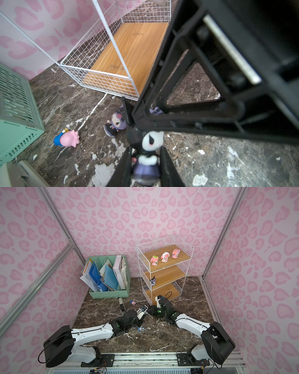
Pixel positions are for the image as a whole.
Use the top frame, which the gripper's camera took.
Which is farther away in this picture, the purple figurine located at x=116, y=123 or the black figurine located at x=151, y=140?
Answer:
The purple figurine.
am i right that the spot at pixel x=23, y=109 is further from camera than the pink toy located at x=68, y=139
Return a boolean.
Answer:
True
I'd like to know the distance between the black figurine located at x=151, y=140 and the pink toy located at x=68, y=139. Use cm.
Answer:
About 22.3 cm.
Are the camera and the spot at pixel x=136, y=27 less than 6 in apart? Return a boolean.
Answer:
False
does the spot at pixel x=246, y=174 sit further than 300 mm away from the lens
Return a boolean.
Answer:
False
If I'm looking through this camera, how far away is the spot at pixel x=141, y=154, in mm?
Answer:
About 77 mm.
